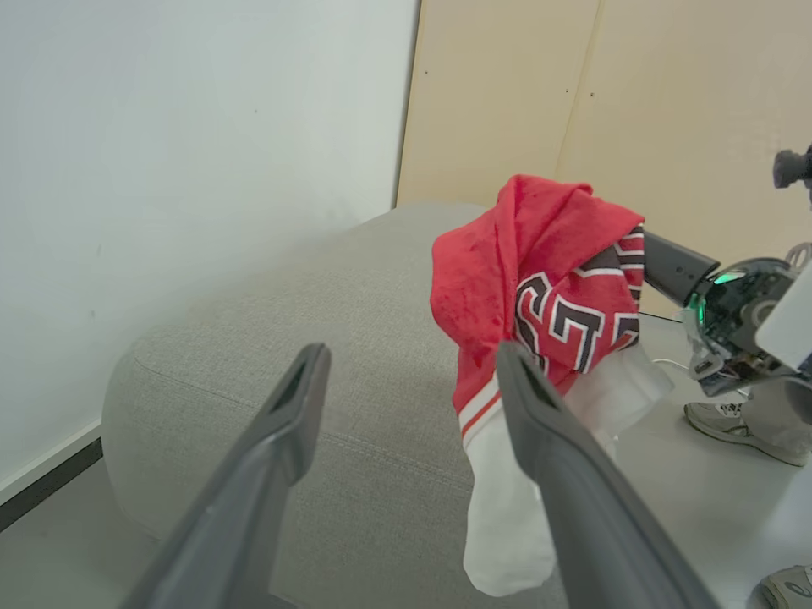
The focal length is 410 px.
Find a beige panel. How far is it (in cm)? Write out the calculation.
Position in the image: (502, 94)
Edge pixels: (410, 91), (571, 111)
Span in the image = sqrt((571 - 410)**2 + (111 - 91)**2) = 162 px
True span ~ 52.2 cm
Depth = focal length * true span / span in the image = 410 * 52.2 / 162 = 132.1 cm
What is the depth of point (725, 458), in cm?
88.1
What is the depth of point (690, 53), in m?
1.14
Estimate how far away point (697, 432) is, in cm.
95.4
